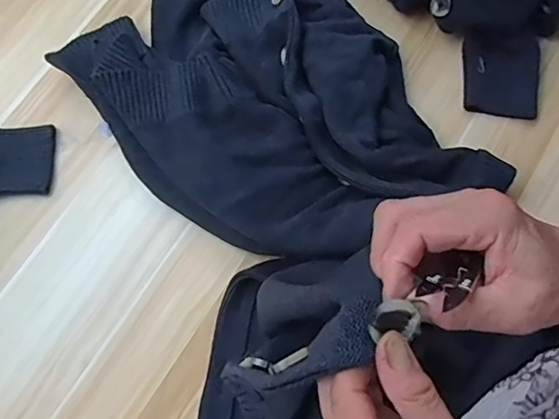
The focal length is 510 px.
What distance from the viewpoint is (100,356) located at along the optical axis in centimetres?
58.2

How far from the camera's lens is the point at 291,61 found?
58.4 cm

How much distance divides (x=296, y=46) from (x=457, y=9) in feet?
0.663

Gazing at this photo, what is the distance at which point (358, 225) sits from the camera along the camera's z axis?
0.539 m

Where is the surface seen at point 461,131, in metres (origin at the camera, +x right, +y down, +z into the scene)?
(0.216, -0.094, 0.609)

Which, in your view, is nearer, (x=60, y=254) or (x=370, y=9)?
(x=60, y=254)

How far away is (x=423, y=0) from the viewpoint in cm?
60.7

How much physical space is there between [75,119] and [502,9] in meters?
0.535

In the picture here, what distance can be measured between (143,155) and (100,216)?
0.086 metres

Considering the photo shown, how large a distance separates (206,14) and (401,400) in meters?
0.537

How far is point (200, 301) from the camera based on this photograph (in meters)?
0.600

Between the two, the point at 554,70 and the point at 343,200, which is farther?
the point at 554,70

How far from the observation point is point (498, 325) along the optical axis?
0.856ft

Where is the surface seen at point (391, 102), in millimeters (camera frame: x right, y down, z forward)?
(130, -126, 591)

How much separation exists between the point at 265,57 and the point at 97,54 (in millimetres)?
207

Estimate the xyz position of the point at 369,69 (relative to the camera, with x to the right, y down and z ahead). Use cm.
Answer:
(10.4, -16.1, 58.0)

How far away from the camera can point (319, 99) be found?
0.582 metres

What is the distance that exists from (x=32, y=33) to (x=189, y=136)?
0.312 metres

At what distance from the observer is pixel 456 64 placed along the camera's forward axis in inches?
24.66

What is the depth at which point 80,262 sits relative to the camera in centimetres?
58.8
